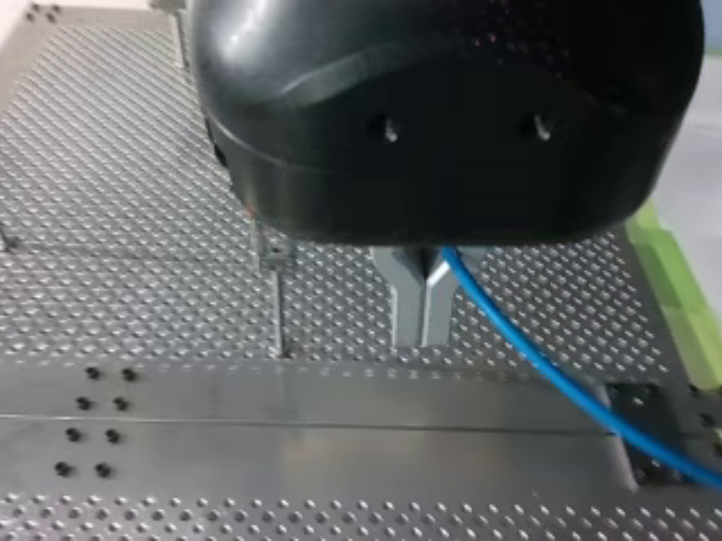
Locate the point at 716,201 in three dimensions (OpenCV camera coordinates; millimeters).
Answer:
(426, -82, 824)

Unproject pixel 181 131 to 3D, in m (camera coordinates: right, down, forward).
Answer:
(-0.219, -0.169, 0.847)

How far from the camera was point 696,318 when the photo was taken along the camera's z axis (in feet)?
2.254

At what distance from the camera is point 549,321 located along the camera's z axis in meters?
0.666

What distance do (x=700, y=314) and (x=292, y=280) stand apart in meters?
0.413

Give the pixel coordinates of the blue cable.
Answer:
[560, 377]

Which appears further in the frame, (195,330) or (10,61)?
(10,61)

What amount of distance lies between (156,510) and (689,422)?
449mm

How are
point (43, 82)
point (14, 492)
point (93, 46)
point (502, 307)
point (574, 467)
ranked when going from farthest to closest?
point (93, 46)
point (43, 82)
point (502, 307)
point (574, 467)
point (14, 492)

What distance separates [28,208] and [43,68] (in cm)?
28.7

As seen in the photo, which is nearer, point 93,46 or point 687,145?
point 687,145

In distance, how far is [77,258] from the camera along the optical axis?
0.687 meters

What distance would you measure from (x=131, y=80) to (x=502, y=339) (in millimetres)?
606

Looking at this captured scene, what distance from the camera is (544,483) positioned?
54.2 cm

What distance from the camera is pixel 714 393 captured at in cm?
61.9

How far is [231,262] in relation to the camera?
695mm

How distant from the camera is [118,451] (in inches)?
21.25

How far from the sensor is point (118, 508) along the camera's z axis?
1.664ft
